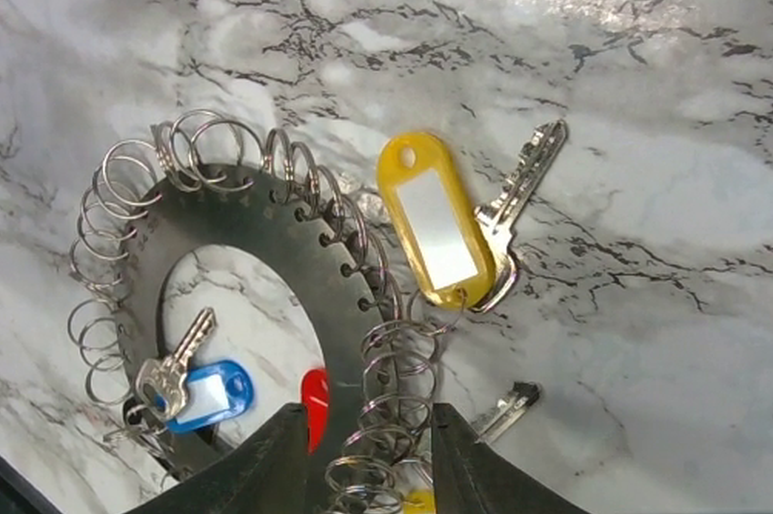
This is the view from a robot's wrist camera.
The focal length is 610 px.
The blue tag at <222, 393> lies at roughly 23.1 cm from the camera.
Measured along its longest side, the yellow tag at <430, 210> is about 4.9 cm.
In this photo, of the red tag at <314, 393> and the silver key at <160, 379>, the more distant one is the silver key.
